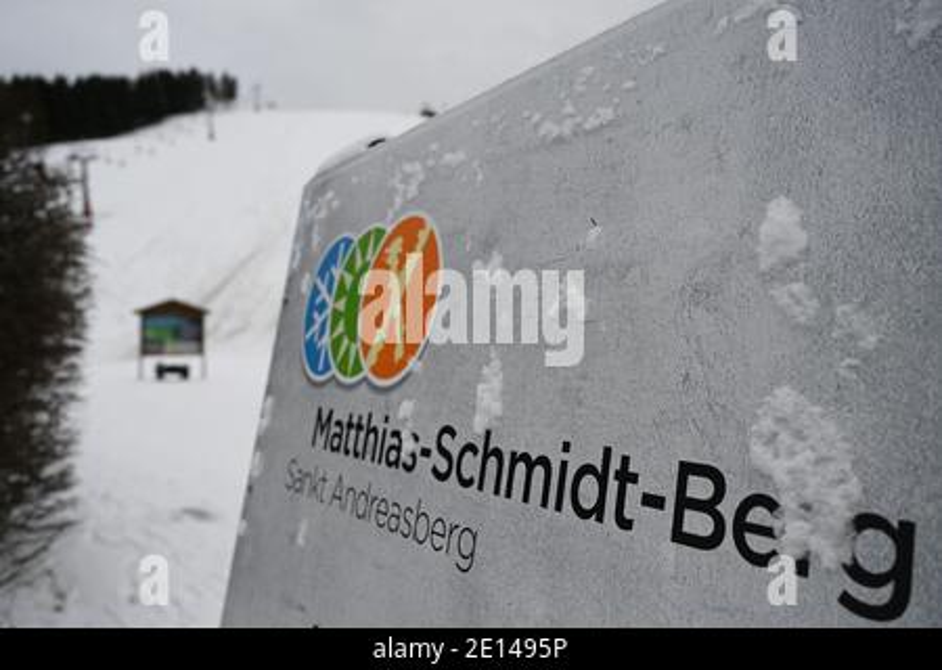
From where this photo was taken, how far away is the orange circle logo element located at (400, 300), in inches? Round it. Estimated at 28in.
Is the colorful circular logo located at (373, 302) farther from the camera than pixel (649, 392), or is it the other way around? The colorful circular logo located at (373, 302).
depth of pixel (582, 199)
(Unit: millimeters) That's 562mm.
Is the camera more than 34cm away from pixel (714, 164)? Yes
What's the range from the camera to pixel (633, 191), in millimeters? Pixel (633, 191) sits about 525mm away.
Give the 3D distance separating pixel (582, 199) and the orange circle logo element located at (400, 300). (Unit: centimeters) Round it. Roughly 23cm in a straight line.
